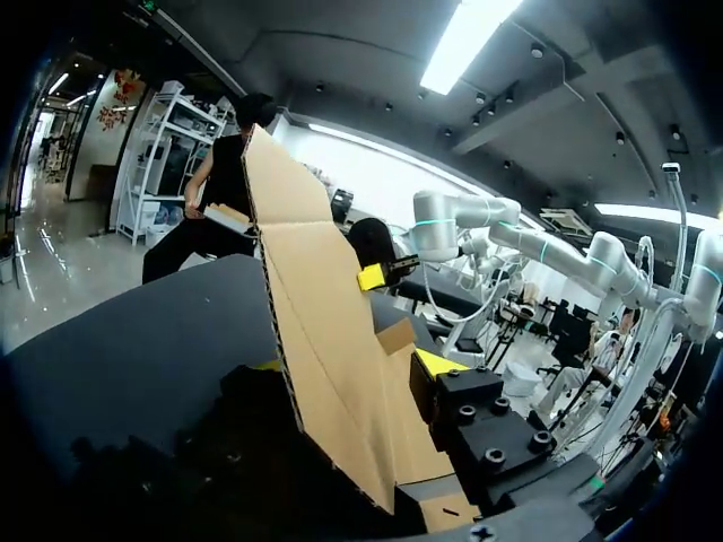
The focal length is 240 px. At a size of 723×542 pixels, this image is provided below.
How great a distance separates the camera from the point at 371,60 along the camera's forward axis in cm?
244.9

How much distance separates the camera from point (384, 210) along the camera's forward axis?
4.756 metres

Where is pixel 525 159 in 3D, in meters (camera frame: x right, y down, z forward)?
(3.085, -2.016, 3.441)

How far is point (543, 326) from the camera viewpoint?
477.2 centimetres

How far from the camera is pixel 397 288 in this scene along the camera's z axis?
1.405 m

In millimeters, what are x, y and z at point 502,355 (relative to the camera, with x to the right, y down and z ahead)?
(1392, 900, 1987)

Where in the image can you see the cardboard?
(305, 283)

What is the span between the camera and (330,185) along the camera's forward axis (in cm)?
465.4

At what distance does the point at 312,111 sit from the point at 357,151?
1296mm

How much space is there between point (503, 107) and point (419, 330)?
10.119ft

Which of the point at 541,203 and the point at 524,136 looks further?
the point at 541,203

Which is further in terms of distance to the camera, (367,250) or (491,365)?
(491,365)

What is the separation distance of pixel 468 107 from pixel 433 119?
0.935 metres

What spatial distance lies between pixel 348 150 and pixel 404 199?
5.120 ft

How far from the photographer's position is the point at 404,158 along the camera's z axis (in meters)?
4.560

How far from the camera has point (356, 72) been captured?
289.3 centimetres

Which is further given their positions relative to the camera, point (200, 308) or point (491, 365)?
point (491, 365)

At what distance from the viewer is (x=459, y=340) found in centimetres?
187.8
